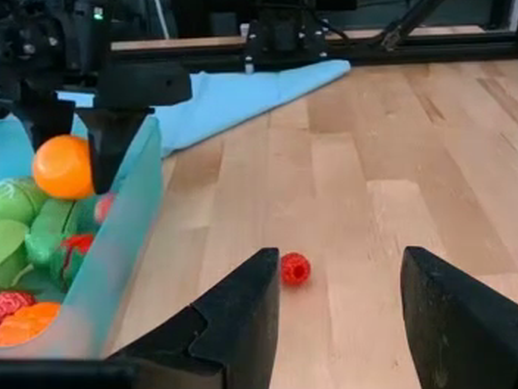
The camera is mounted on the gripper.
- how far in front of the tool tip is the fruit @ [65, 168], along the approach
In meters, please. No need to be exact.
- 0.24 meters
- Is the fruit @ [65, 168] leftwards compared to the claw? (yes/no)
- yes
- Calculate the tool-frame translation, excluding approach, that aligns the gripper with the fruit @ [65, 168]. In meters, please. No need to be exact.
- left: 0.19 meters and down: 0.05 meters
